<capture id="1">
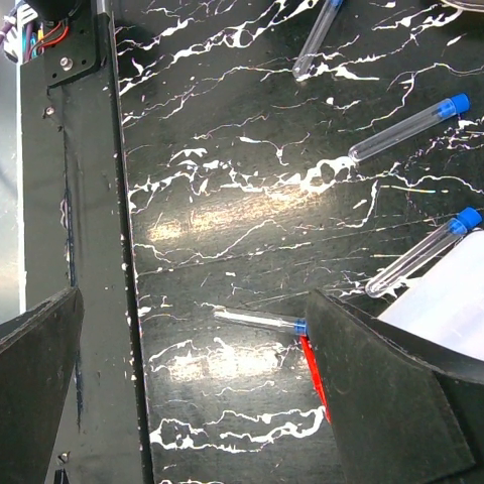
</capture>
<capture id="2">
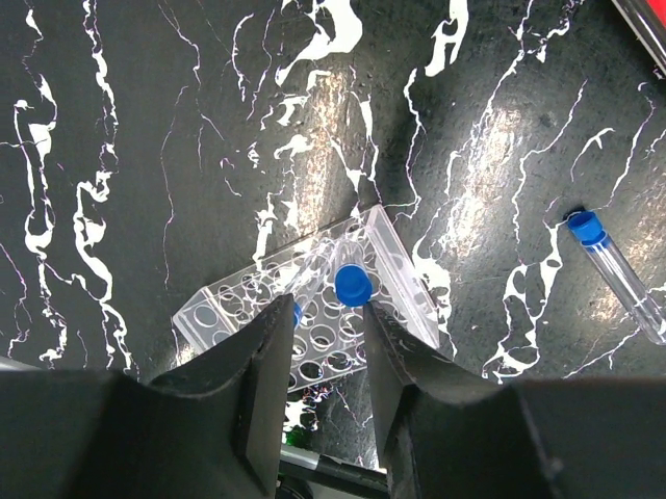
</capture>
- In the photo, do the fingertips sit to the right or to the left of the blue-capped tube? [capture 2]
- Left
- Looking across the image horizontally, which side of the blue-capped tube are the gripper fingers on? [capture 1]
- Left
